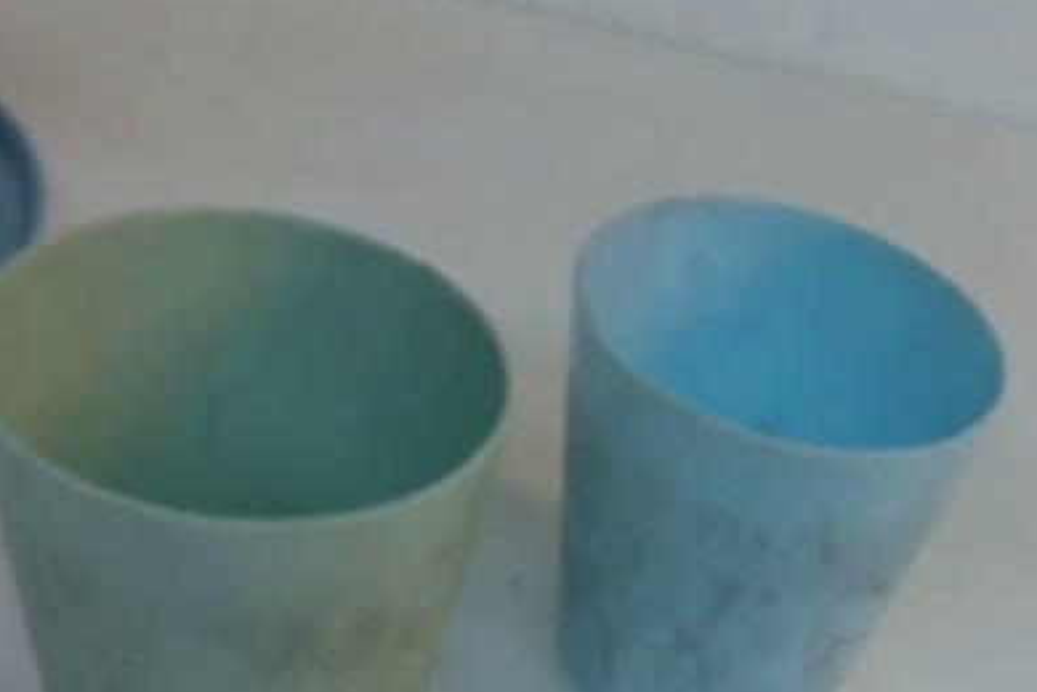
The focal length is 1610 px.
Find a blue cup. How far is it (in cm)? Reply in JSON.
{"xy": [767, 464], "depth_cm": 25.8}
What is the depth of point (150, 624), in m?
0.229
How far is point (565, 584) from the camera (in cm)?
31.7
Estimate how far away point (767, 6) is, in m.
0.553
